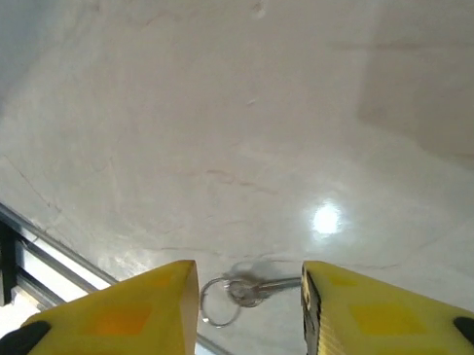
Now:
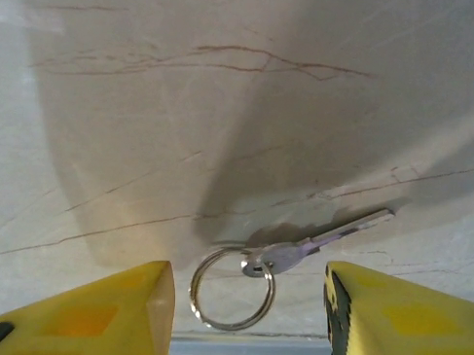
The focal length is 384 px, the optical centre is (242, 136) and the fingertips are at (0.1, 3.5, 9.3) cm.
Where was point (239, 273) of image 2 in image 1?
[227, 297]
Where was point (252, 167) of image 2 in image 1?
[230, 230]
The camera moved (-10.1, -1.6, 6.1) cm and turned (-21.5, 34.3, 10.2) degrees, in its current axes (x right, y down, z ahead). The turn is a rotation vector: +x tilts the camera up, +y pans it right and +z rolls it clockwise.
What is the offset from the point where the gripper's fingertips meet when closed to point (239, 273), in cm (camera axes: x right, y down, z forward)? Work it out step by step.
In image 1: (227, 297)
Lens distortion: small
Without the rotation = (227, 297) rotated by (21.5, -34.3, -10.2) degrees = (-7, 180)
Shift in x = -7 − 239 = -246 px
Pixels from centre = -7 − 242 = -249 px
Depth = (focal length × move right − pixels from centre × move ahead) ÷ shift = (384 × (-10.1) − (-249) × 6.1) ÷ (-246) = (-3878.4 − (-1518.9)) ÷ (-246) = -2359.5 ÷ (-246) = 9.6 cm
Right of the camera = (x − centre x) × depth ÷ focal length = (239 − 242) × 9.6 ÷ 384 = -0.1 cm
Down from the camera = (y − centre y) × depth ÷ focal length = (273 − 136) × 9.6 ÷ 384 = 3.4 cm
From the fingertips = (right, down, depth) − fingertips = (-0.1, 3.4, 9.6) − (0.1, 3.5, 9.3) = (-0.2, -0.1, 0.3) cm
Between the fingers? yes
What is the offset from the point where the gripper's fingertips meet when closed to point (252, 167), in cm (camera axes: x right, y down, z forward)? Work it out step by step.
In image 1: (230, 230)
Lens distortion: small
Without the rotation = (230, 230) rotated by (21.5, -34.3, -10.2) degrees = (-28, 109)
Shift in x = -28 − 252 = -280 px
Pixels from centre = -28 − 242 = -270 px
Depth = (focal length × move right − pixels from centre × move ahead) ÷ shift = (384 × (-10.1) − (-270) × 6.1) ÷ (-280) = (-3878.4 − (-1647)) ÷ (-280) = -2231.4 ÷ (-280) = 8.0 cm
Right of the camera = (x − centre x) × depth ÷ focal length = (252 − 242) × 8.0 ÷ 384 = 0.2 cm
Down from the camera = (y − centre y) × depth ÷ focal length = (167 − 136) × 8.0 ÷ 384 = 0.6 cm
From the fingertips = (right, down, depth) − fingertips = (0.2, 0.6, 8.0) − (0.1, 3.5, 9.3) = (0.1, -2.9, -1.3) cm
Between the fingers? no
